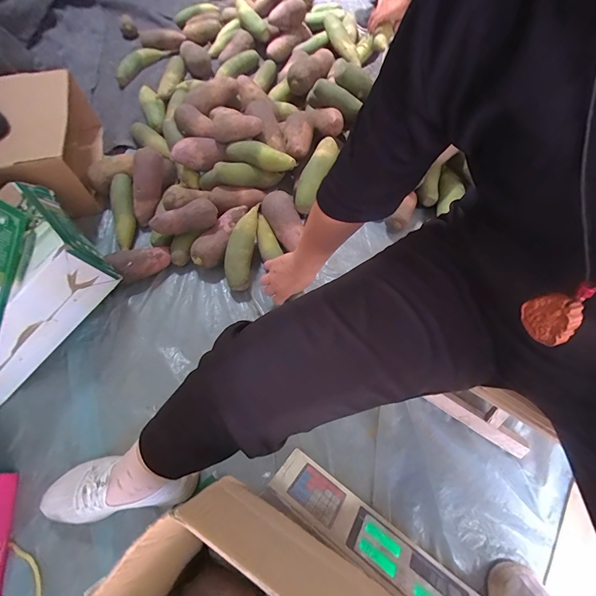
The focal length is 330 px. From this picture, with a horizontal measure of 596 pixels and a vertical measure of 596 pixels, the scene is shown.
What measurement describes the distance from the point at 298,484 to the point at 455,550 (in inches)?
10.27

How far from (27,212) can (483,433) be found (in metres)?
0.92

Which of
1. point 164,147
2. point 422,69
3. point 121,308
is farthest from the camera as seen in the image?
point 164,147

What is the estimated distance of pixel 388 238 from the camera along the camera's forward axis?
0.80 m

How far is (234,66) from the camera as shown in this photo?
1.10m

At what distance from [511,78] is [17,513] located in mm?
842

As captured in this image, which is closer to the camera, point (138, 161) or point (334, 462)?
point (334, 462)

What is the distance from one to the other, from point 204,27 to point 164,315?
1.17 meters

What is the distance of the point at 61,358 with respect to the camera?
68.0 cm

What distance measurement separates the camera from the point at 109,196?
0.88 m

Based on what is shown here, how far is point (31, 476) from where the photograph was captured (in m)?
0.57

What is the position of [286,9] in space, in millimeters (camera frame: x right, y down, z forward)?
(-39, -969, 1109)

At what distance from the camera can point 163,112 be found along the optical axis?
978mm

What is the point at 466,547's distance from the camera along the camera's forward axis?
50.8cm

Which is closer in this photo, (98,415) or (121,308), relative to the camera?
(98,415)

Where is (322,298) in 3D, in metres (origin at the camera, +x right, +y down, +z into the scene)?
(0.024, 0.000, 0.323)

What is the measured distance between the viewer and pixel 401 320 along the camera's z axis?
1.039 ft

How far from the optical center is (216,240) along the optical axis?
736 millimetres

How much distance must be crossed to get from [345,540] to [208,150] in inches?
33.77

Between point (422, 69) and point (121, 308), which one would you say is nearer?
point (422, 69)

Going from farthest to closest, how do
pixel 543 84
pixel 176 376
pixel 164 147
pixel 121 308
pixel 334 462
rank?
pixel 164 147, pixel 121 308, pixel 176 376, pixel 334 462, pixel 543 84

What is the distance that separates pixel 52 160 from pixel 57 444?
23.61 inches

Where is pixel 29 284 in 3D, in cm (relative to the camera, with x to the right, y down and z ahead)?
(-44.4, -2.2, 54.5)
